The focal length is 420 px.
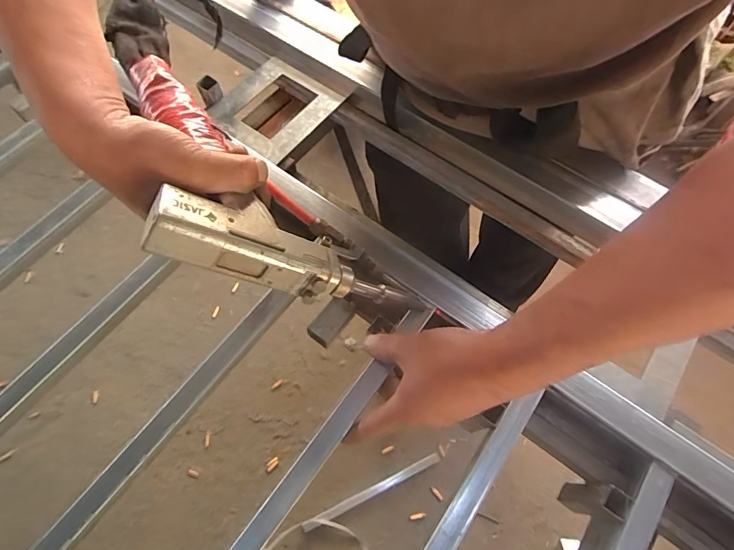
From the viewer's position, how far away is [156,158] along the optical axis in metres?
0.274

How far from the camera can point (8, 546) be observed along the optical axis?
98.6 cm

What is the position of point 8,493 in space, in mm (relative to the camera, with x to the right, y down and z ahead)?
(-868, 529, 1021)

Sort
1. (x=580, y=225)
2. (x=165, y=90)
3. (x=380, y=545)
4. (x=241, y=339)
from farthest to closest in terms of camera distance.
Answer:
(x=380, y=545) → (x=580, y=225) → (x=241, y=339) → (x=165, y=90)

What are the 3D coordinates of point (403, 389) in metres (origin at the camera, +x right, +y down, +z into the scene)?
(0.028, 0.090, 0.332)

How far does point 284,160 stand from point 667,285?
1.272 ft

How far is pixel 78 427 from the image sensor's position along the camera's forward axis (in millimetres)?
1024

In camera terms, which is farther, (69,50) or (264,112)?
(264,112)

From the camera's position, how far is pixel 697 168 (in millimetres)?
234

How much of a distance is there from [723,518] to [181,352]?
1.139m

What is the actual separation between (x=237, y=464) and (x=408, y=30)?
106.4 centimetres

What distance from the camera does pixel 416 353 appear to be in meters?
0.326

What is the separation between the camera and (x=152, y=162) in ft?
0.894

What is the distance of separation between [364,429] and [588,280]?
21.1cm

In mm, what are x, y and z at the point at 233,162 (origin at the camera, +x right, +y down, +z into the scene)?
(-94, -79, 297)

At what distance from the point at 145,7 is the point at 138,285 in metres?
0.260

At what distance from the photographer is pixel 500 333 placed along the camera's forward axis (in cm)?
29.2

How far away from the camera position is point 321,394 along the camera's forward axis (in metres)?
1.134

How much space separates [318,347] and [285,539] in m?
0.459

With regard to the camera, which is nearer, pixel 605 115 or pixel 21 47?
pixel 21 47

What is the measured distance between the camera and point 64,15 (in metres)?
0.271

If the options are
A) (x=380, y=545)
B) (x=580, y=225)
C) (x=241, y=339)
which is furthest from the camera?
(x=380, y=545)

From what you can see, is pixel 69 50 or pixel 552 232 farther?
pixel 552 232
